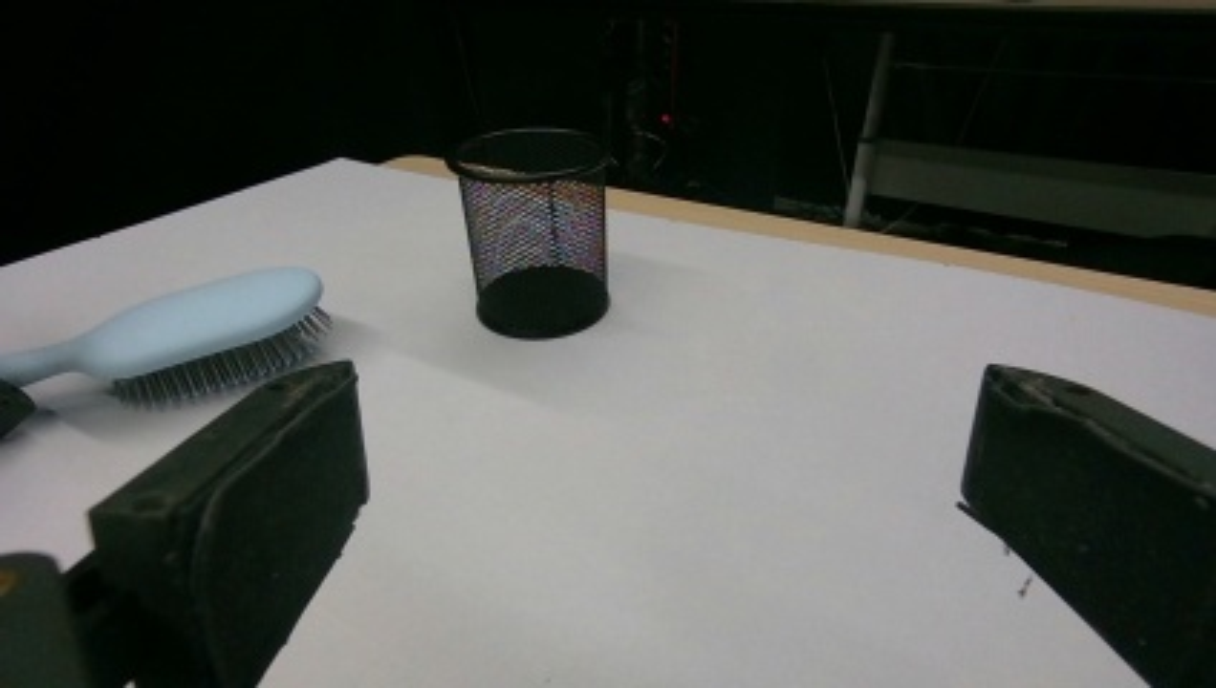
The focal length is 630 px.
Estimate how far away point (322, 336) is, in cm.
36.9
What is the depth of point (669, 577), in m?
0.23
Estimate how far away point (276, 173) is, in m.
1.39
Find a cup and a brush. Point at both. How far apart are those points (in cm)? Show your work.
Cup: pixel (537, 233), depth ≈ 32.5 cm
Brush: pixel (205, 339), depth ≈ 30.5 cm
Offset across the image ≈ 17.1 cm
Depth offset = 32.5 − 30.5 = 2.0 cm
Straight-line distance = √(offset across the image² + depth offset²) = √(17.1² + 2.0²) = 17.2 cm
